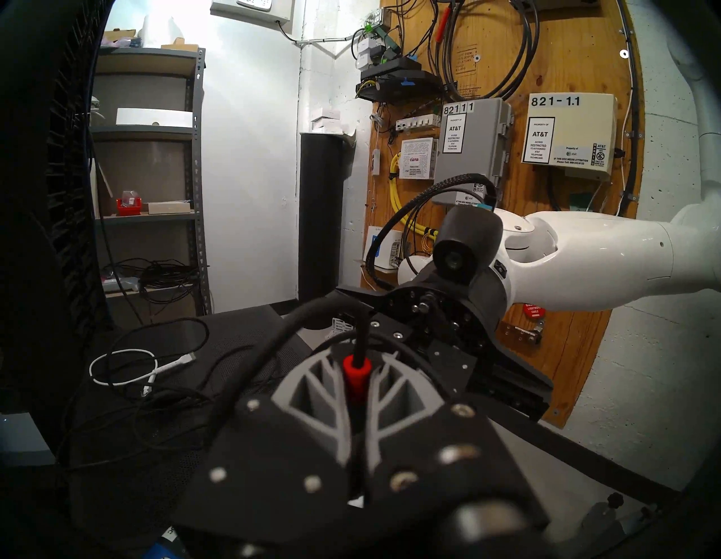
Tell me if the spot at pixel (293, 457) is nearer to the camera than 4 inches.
Yep
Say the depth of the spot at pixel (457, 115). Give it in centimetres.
89.9
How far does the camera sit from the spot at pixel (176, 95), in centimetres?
121.0
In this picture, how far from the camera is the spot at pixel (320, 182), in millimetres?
1588
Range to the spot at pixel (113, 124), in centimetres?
105.5
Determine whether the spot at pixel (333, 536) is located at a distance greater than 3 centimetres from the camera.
Yep
